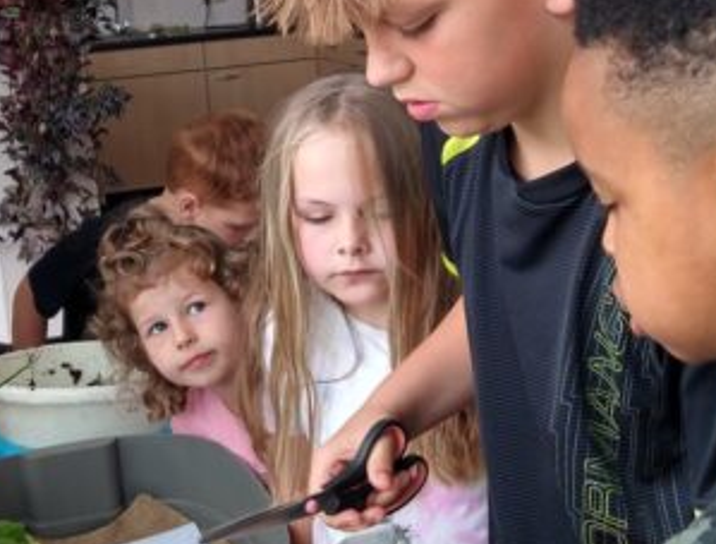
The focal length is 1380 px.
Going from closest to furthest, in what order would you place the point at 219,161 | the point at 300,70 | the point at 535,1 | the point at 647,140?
the point at 647,140 → the point at 535,1 → the point at 219,161 → the point at 300,70

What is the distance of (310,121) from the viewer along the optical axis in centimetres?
157

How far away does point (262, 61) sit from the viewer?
22.5 feet

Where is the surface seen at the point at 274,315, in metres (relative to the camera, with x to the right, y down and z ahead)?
(-0.10, 0.05, 1.62)

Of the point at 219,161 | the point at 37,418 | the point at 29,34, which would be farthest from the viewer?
the point at 29,34

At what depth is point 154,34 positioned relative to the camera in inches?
266

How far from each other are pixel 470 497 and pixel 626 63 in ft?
2.93

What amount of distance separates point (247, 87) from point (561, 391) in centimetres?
593

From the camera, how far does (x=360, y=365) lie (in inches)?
62.3

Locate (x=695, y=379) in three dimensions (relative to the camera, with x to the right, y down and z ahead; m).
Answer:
(0.21, 0.07, 0.86)

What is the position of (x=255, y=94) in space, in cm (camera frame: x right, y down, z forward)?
(-50, -87, 686)

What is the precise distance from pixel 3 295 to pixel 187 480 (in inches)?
141

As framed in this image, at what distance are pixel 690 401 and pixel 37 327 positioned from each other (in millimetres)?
2408

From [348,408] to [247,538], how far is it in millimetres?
404

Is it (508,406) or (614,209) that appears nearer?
(614,209)

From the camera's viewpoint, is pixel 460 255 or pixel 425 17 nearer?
pixel 425 17

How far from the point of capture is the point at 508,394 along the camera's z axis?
1142 mm

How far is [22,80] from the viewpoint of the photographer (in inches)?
172

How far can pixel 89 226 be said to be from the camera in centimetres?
303

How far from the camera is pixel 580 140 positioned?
0.66m

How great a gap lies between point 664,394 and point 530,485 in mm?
241

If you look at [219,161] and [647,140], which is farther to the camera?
[219,161]

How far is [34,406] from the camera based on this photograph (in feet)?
4.75
